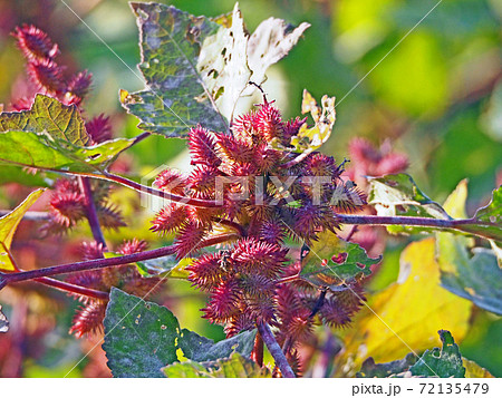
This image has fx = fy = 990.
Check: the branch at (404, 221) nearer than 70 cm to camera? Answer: yes
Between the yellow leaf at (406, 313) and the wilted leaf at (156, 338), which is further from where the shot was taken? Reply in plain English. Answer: The more distant is the yellow leaf.
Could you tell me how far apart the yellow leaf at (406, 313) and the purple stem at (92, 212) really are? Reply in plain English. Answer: Estimated: 19.4 cm.
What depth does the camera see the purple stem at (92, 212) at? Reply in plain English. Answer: About 49.8 cm from the camera.
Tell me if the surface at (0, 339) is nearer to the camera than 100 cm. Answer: yes
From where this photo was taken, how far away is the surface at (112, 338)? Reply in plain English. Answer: The camera is 42.7 cm from the surface at (112, 338).
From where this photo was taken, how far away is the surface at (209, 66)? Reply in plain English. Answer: Depth: 47.8 cm.
